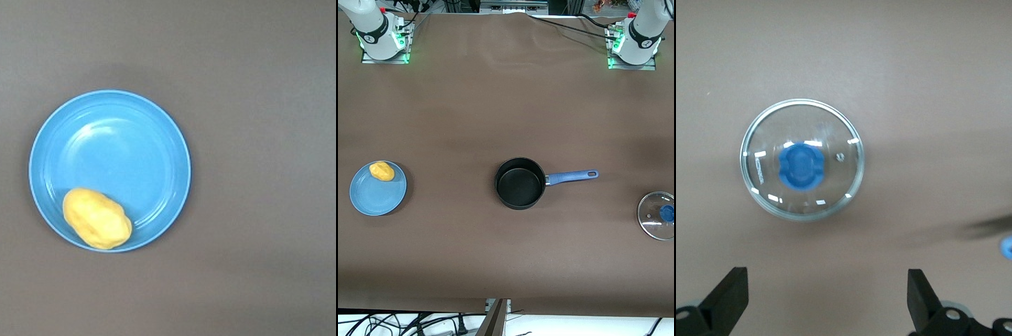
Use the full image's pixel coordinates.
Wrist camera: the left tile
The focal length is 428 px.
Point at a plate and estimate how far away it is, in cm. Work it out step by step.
Pixel: (130, 148)
Endpoints: (52, 228), (167, 114)
Size in the image = √((167 - 52)² + (228 - 114)²) = 162 px
Physical size ≈ 19.9 cm
Distance from the camera = focal length · physical size / size in the image = 428 · 19.9 / 162 = 52.6 cm
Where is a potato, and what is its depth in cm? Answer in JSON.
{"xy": [95, 219], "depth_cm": 50.5}
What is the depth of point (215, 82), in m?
0.523
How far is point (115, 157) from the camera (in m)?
0.536
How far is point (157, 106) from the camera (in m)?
0.504
